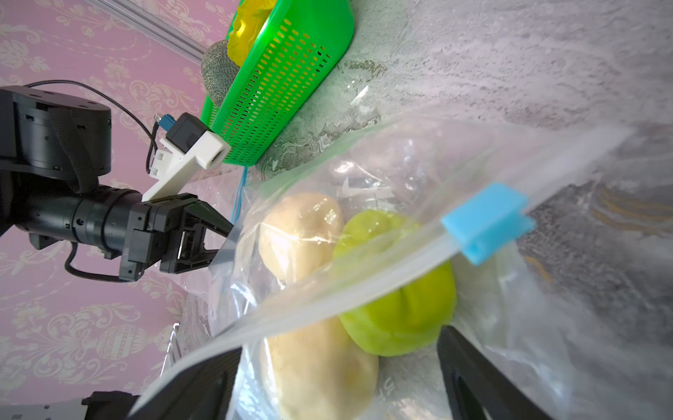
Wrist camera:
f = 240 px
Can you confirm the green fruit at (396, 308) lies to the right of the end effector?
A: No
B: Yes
B: Yes
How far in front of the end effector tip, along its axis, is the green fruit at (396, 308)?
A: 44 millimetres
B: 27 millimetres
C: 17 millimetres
C: 17 millimetres
